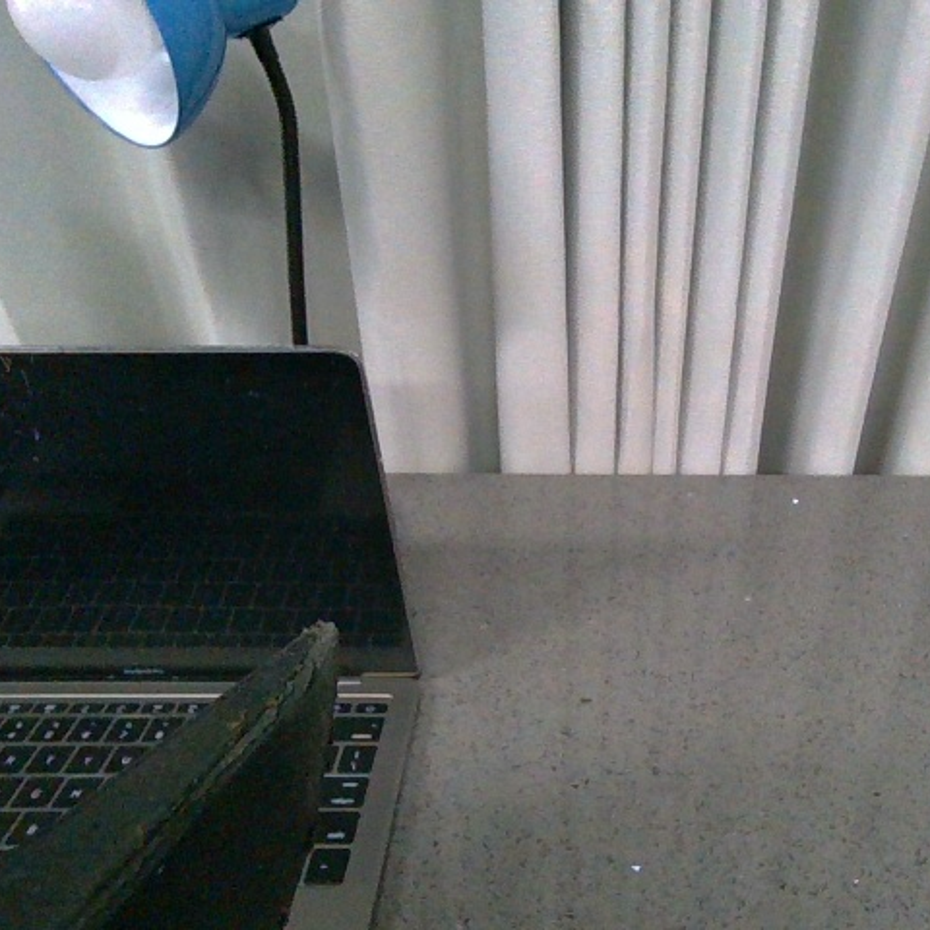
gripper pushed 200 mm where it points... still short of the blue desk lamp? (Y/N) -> Y
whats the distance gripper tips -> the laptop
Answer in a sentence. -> The fingertips are 368 mm from the laptop.
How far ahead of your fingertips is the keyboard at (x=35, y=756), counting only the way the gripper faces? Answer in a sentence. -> That'd be 185 mm.
